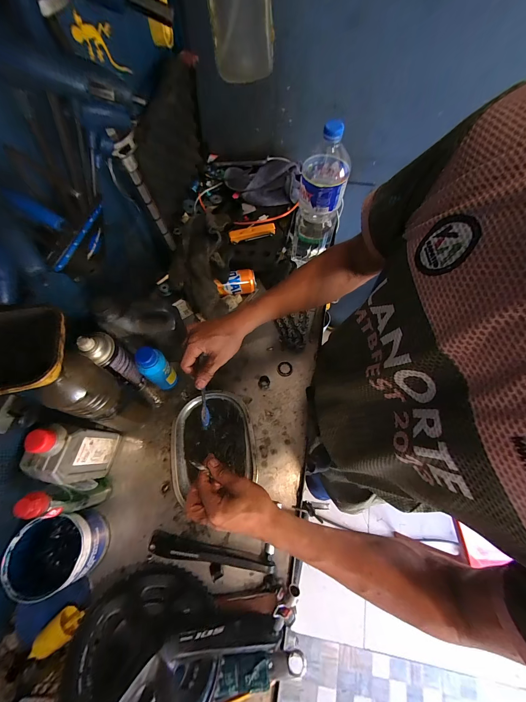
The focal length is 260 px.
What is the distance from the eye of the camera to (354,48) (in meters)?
0.56

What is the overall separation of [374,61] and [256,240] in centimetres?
48.3

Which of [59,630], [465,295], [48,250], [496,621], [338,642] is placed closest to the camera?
[465,295]

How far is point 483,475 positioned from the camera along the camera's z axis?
0.20m

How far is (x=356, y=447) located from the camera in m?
0.36

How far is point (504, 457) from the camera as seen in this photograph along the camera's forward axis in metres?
0.18

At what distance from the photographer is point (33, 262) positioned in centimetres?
24.4

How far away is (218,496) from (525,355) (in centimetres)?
36.6

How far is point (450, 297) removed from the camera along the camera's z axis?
0.668 ft

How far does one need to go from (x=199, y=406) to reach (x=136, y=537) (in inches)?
9.84

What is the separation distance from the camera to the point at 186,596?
41.4cm

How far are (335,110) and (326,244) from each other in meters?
0.37

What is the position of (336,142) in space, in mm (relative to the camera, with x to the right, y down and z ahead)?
(120, -343, 433)

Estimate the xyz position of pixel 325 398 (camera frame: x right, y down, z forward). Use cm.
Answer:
(9.8, 7.5, 41.3)

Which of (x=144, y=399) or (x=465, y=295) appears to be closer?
(x=465, y=295)

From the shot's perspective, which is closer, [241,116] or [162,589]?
[162,589]

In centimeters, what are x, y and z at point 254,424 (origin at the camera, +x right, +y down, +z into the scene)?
(-1.8, 15.2, 54.3)

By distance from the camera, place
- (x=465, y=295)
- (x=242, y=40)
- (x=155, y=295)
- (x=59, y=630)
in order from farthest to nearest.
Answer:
(x=155, y=295)
(x=59, y=630)
(x=242, y=40)
(x=465, y=295)

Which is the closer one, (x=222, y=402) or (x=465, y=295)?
(x=465, y=295)

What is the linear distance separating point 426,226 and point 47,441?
504mm

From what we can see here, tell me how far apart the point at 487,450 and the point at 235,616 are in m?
0.45

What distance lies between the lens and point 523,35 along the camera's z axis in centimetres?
61.9

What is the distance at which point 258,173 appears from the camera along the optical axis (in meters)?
0.70
